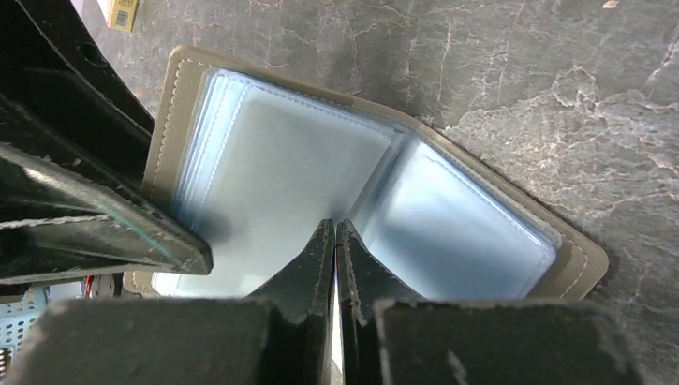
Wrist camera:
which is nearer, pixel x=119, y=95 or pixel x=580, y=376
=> pixel x=580, y=376
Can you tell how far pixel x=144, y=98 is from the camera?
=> 36.0 centimeters
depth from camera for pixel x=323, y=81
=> 18.5 centimeters
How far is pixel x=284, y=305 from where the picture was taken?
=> 7.4 centimeters
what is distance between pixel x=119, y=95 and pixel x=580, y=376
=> 15.9 centimeters
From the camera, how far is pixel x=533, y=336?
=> 3.3 centimeters
